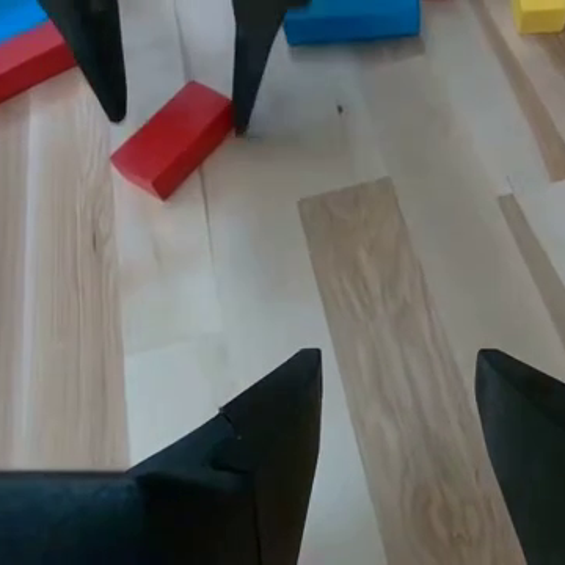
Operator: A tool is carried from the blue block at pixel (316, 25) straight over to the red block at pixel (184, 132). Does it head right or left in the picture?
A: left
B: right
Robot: A
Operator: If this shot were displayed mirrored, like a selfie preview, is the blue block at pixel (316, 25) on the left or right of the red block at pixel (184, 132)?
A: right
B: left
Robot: B
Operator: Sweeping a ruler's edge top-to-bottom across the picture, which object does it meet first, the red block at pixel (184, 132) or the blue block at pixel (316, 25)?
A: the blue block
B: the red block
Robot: A
